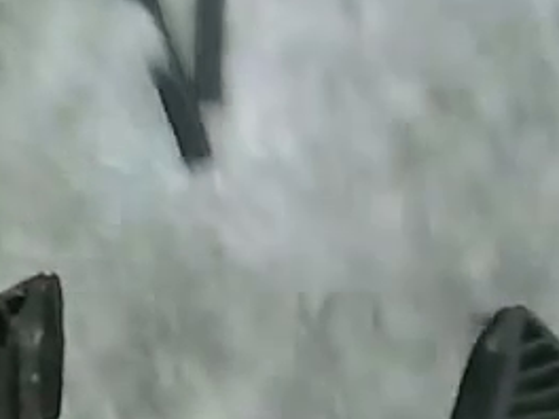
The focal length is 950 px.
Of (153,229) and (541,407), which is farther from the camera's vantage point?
(153,229)

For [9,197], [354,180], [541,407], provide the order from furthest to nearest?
[354,180]
[9,197]
[541,407]

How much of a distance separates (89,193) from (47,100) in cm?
1.8

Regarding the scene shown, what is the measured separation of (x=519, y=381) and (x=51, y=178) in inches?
3.38

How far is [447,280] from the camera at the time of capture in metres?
0.20

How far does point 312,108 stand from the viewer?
180 millimetres

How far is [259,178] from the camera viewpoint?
0.18 metres

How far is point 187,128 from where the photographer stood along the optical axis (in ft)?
0.56

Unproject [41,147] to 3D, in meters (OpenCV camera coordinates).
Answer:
(-0.041, -0.011, 0.162)

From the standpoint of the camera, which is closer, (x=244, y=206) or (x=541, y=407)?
(x=541, y=407)

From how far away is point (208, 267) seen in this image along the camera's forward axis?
17.9 cm

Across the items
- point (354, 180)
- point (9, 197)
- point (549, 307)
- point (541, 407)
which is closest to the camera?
point (541, 407)

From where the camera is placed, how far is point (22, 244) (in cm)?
16.5

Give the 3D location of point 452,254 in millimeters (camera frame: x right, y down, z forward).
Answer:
(34, 9, 198)

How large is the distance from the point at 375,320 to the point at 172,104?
2.39 inches

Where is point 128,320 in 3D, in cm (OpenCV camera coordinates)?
(-2.8, 2.1, 17.5)

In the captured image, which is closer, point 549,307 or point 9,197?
point 9,197

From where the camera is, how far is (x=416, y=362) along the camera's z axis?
20.0cm

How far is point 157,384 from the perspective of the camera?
0.18 m

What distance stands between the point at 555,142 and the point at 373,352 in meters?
0.06

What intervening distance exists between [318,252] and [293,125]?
0.083 feet

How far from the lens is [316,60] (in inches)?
7.02

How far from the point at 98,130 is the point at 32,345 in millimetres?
58
